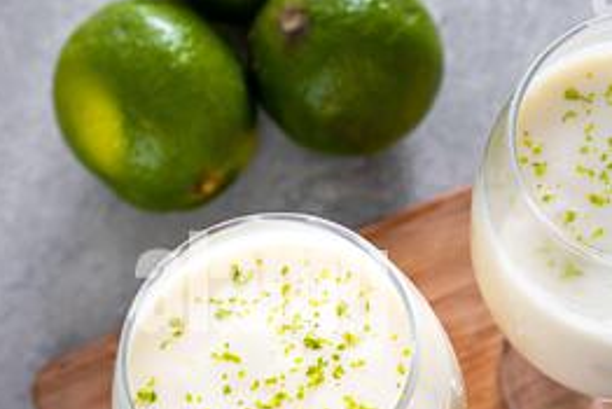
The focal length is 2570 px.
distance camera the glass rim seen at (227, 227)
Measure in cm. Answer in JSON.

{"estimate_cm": 60.0}

